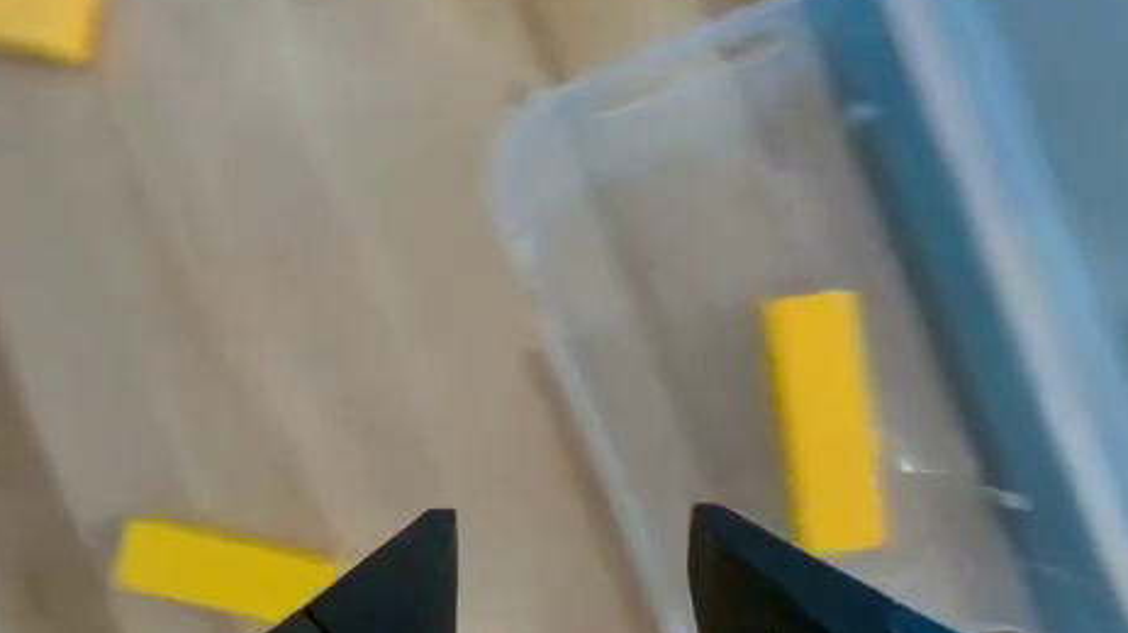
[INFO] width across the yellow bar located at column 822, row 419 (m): 0.03
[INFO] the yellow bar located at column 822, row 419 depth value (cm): 27
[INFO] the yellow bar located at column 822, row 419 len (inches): 4
